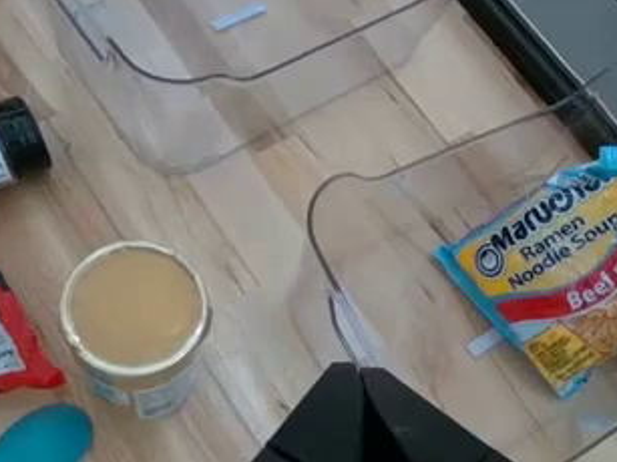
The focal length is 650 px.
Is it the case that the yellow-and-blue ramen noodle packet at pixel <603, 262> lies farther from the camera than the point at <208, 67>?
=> No
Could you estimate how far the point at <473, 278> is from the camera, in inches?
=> That's 15.8 inches.
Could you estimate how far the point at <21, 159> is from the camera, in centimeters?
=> It's about 36.5 centimeters away.
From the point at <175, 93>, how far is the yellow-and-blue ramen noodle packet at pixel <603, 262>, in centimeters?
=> approx 24.1 centimeters
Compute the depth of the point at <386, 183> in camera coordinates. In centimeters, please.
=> That's 44.8 centimeters.
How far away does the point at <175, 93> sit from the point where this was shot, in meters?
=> Estimated at 0.329 meters.
